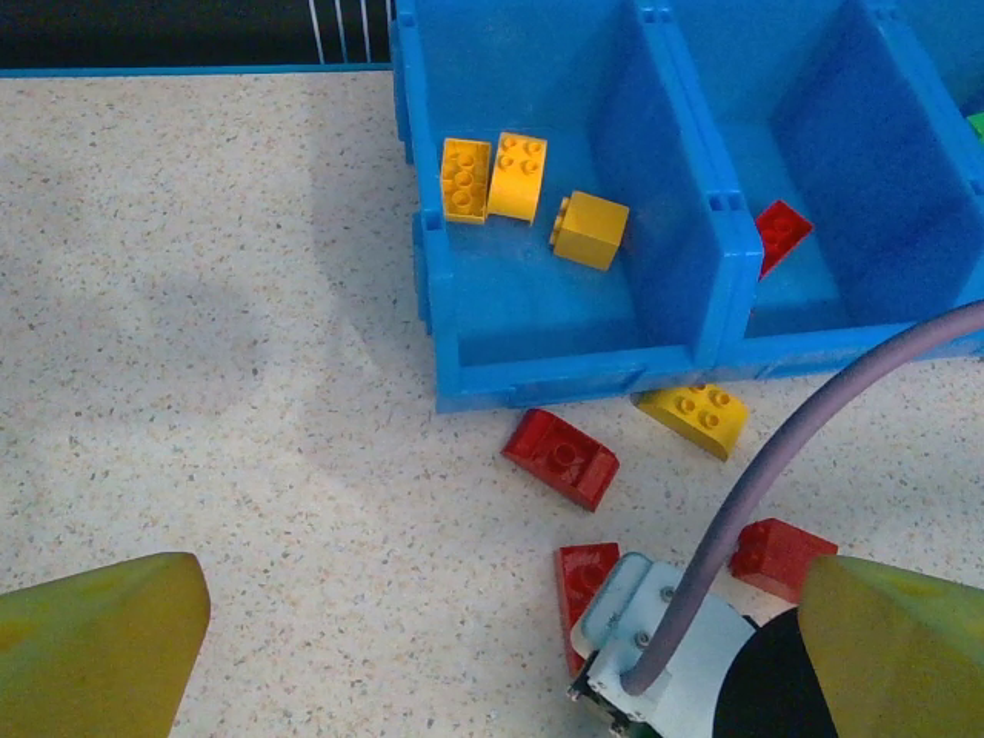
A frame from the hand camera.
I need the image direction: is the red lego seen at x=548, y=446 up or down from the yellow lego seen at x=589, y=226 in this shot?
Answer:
down
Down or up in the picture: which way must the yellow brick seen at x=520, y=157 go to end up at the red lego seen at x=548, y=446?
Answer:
down
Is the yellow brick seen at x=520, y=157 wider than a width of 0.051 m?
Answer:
No.
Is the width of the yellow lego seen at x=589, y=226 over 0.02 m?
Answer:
Yes.
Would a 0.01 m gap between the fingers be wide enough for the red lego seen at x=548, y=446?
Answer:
No.
